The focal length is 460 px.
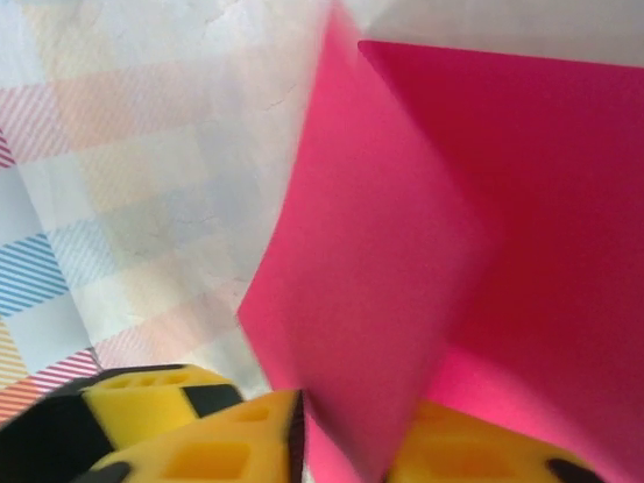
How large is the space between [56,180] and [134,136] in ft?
0.71

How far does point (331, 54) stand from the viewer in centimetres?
9.7

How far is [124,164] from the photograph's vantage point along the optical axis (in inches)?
8.99

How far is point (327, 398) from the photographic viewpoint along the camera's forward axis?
0.10m

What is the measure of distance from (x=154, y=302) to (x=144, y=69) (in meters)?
0.16

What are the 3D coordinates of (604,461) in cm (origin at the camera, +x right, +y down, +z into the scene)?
(5.1, 4.0, 8.1)

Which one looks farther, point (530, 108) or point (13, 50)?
point (13, 50)

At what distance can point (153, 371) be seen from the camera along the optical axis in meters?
0.20

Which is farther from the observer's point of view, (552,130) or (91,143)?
(91,143)

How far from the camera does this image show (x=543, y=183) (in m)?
0.07

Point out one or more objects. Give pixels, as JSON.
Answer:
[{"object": "paper plane", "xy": [427, 227]}]

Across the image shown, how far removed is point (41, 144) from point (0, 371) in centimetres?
35.3

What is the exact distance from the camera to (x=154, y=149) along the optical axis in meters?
0.19

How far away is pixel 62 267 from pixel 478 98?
0.58 metres

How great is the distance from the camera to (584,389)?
7.8 centimetres

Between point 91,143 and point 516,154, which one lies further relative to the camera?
point 91,143

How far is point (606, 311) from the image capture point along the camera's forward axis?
7.1cm

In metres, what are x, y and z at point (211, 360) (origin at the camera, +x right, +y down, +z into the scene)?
(-0.058, 0.062, 0.241)
